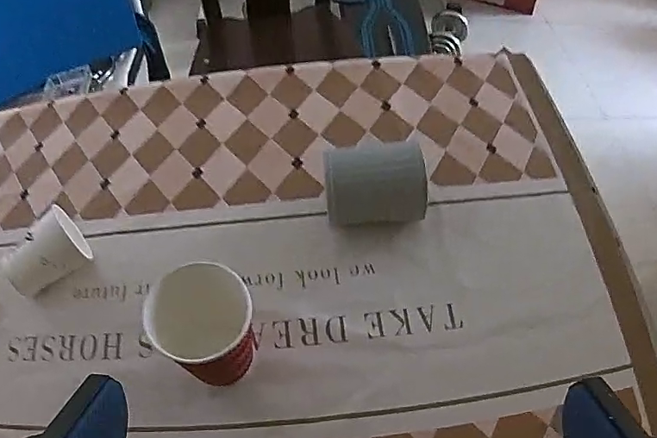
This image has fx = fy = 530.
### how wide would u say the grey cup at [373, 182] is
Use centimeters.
10.2 centimeters.

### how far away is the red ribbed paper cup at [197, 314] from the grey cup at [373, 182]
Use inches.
8.5 inches.

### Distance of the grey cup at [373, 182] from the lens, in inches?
20.9 inches.

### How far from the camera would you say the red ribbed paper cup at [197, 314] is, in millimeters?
438 millimeters.

